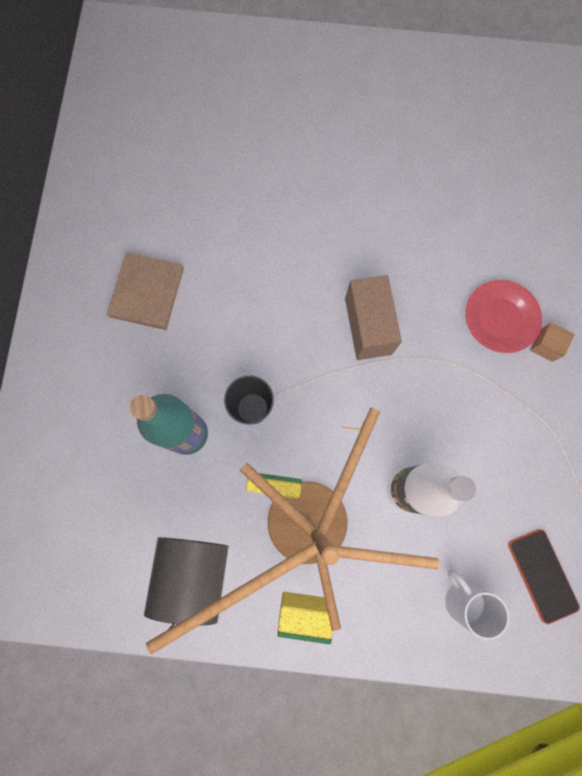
How far off is point (117, 755) from whoever took this picture? Report lengths in mm.

That's 1673 mm.

Can you tell if the cube at pixel (552, 342) is more than 570 mm away from the camera?

yes

How far off is the plate at pixel (503, 316) from whoever took this picture? Report lengths in mm.

Its depth is about 989 mm.

distance camera the bottle at pixel (429, 489)
Report lengths in mm.

It's about 709 mm away.

Please report the distance between the lens and the box at pixel (372, 317). Report lengths in mm.

It's about 898 mm away.

At what distance from the camera does point (318, 591) appear? Report lengths in mm.

Approximately 896 mm.

If you stretched a string from the bottle at pixel (429, 489) straight to the plate at pixel (503, 316), how long would it be? Report lengths in mm.

Estimated: 444 mm.

